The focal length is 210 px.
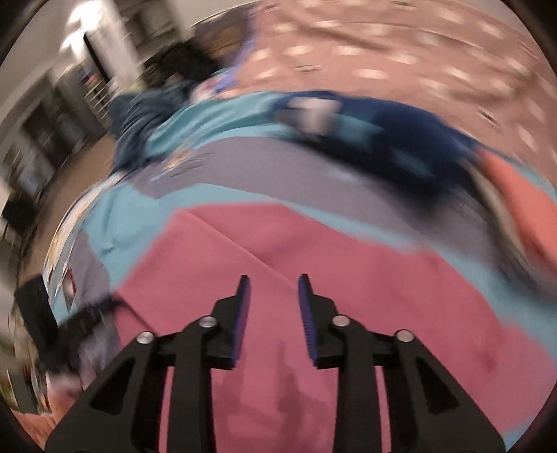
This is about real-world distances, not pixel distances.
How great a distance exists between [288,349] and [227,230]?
152 mm

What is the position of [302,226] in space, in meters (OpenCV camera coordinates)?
(0.029, -0.001, 0.230)

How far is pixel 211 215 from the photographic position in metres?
0.276

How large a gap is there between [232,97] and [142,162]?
0.403 m

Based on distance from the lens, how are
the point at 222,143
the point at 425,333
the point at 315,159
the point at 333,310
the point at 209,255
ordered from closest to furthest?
the point at 333,310 → the point at 425,333 → the point at 209,255 → the point at 315,159 → the point at 222,143

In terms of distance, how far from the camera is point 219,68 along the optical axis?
792 mm

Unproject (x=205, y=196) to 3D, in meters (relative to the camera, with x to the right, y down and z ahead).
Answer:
(-0.106, -0.046, 0.309)

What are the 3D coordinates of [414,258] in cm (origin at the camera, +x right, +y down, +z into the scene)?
(14.2, 3.3, 18.5)

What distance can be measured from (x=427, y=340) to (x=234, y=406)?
18.6cm

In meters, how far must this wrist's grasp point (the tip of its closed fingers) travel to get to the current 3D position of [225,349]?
0.069

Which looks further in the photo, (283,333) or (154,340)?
(283,333)

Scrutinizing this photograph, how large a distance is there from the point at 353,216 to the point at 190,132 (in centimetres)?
62.2

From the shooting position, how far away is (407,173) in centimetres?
20.2

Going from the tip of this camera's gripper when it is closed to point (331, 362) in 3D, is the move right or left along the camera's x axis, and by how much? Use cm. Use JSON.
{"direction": "right", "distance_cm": 1.8}

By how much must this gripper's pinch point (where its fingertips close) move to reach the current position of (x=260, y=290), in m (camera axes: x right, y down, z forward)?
(-0.016, 0.026, 0.074)

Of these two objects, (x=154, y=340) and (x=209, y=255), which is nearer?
(x=154, y=340)

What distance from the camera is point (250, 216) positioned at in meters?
0.257

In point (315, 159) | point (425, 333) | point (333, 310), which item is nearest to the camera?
point (333, 310)

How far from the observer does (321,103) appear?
0.959 feet

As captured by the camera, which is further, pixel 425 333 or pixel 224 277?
pixel 224 277

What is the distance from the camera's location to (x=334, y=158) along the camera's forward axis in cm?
29.9

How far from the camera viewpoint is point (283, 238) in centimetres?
22.7

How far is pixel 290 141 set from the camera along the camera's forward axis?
0.363 meters

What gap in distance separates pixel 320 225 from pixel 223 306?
6.32 inches

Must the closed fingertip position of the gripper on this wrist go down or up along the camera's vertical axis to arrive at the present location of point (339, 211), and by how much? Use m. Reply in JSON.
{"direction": "up", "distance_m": 0.054}

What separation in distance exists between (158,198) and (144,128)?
35.7 centimetres

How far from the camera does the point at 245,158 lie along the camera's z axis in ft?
1.160
